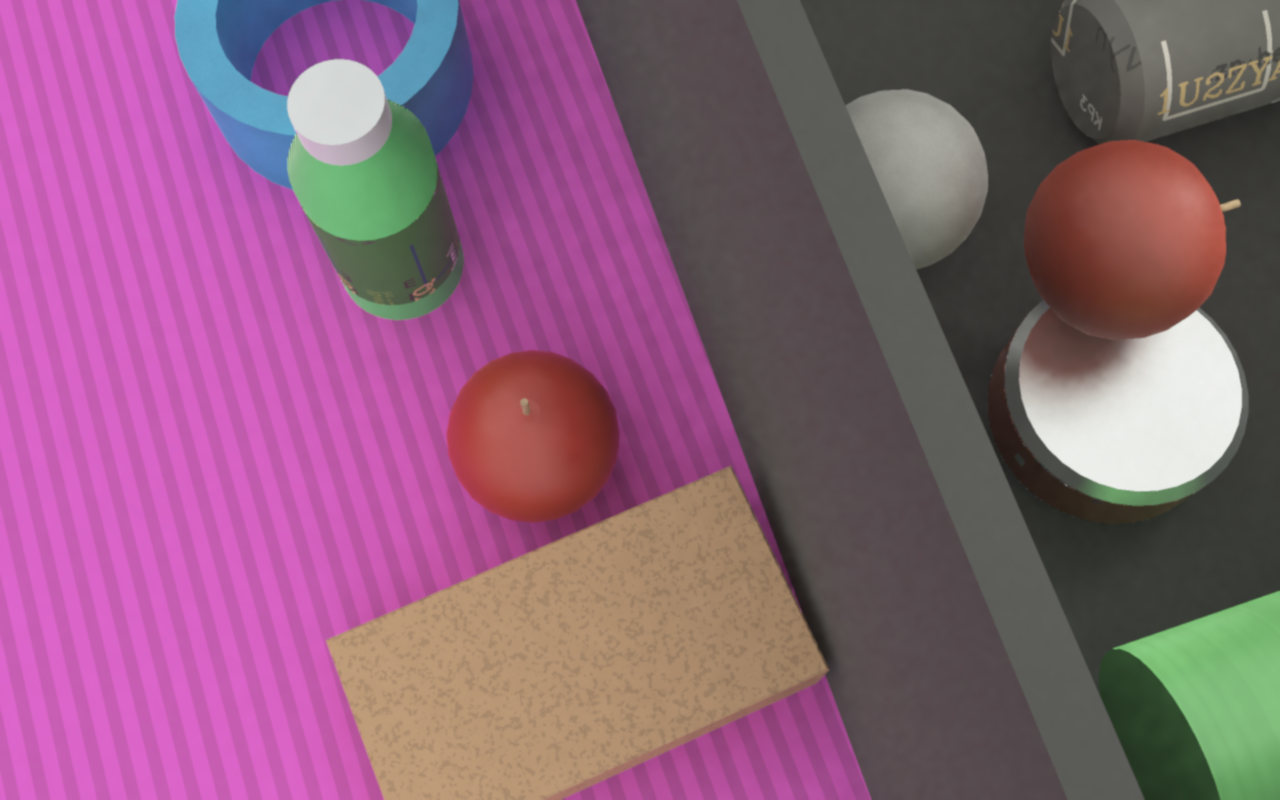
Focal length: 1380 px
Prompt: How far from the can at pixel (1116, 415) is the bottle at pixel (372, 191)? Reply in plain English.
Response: In the real scene, the bottle at pixel (372, 191) and the can at pixel (1116, 415) are separated by 26.3 centimetres, point to point.

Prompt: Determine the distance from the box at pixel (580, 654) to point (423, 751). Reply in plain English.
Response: The estimated distance from point (423, 751) to the box at pixel (580, 654) is 5.9 centimetres.

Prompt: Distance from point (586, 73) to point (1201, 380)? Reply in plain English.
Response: As the crow flies, point (1201, 380) to point (586, 73) is 26.6 centimetres.

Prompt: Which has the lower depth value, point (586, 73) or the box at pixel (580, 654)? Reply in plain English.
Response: Of point (586, 73) and the box at pixel (580, 654), the shallower in depth is the box at pixel (580, 654).

